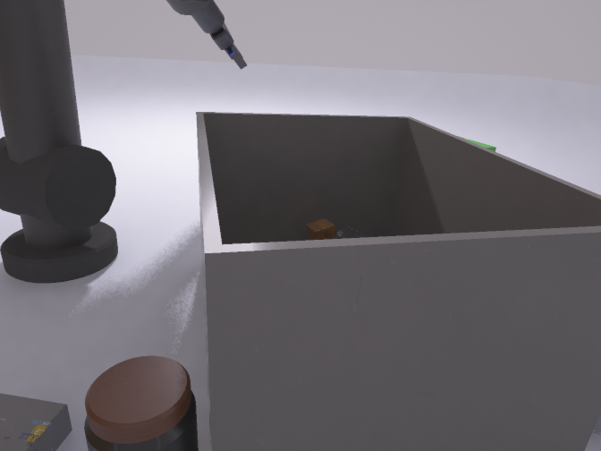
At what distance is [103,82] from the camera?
2.500m

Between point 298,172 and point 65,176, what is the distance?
0.295 meters

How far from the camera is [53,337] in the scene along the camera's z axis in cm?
48.8

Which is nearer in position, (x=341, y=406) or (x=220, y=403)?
(x=220, y=403)

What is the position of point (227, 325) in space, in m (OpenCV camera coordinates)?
(-0.038, 0.052, 0.233)

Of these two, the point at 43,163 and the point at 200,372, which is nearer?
the point at 200,372

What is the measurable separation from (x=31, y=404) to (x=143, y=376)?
16.1 centimetres

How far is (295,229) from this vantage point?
2.164 ft

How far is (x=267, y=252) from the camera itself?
22.2cm

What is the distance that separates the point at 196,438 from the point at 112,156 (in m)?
1.016

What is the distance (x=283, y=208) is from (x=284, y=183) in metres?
0.038

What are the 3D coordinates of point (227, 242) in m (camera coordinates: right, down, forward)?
(-0.106, 0.025, 0.644)

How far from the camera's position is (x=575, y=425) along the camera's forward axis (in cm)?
34.3

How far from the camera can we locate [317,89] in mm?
2816

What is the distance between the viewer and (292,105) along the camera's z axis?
2156mm

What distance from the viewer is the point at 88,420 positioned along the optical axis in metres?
0.251

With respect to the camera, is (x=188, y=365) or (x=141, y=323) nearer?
(x=188, y=365)
